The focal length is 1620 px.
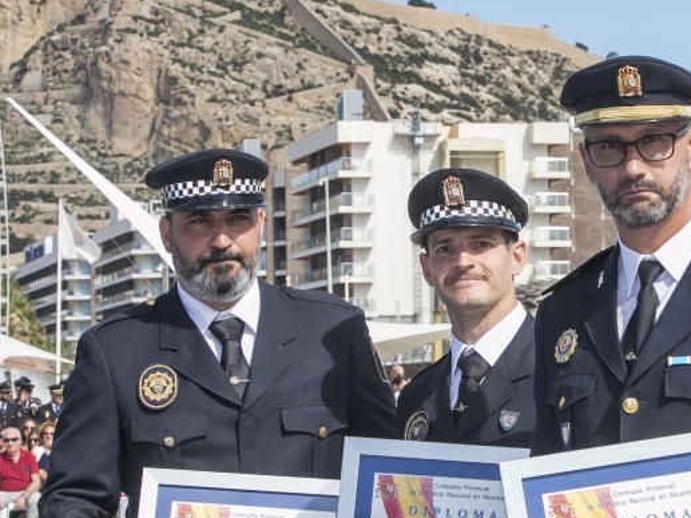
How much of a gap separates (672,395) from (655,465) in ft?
0.67

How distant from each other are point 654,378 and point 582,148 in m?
0.60

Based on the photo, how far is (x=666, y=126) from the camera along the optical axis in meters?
3.38

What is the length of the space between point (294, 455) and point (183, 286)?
0.54 m

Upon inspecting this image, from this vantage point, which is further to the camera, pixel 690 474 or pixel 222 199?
pixel 222 199

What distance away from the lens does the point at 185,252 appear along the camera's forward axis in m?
4.31

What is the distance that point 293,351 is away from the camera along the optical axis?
14.3 ft

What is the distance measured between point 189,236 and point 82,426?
56 centimetres

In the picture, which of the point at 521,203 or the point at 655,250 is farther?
the point at 521,203

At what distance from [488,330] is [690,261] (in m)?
1.30

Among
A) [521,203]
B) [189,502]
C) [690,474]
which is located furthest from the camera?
[521,203]

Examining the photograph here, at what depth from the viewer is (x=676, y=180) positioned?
3.35 m

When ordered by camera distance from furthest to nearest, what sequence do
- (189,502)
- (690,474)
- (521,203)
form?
(521,203)
(189,502)
(690,474)

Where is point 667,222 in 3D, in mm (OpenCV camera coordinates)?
(674, -78, 3373)

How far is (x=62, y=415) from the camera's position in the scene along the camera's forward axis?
4.24m

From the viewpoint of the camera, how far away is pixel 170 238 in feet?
14.4

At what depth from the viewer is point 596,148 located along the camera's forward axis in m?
3.43

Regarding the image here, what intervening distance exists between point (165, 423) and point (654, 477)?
4.97 feet

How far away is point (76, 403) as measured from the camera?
4.25 meters

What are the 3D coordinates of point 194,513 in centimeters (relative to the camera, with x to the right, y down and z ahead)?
(-37, 62, 398)

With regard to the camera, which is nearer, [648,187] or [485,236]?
[648,187]

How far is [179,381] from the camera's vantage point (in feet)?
14.0

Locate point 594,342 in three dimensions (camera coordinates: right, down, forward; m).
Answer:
(0.53, 0.18, 3.44)
